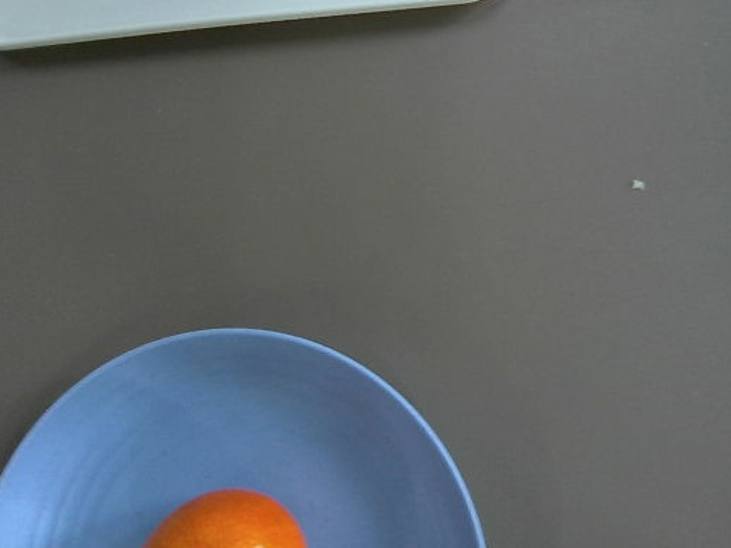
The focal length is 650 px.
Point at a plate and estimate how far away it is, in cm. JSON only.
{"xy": [194, 413], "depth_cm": 30.2}
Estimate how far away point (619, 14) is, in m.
0.330
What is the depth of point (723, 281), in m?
0.305
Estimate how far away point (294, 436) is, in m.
0.302
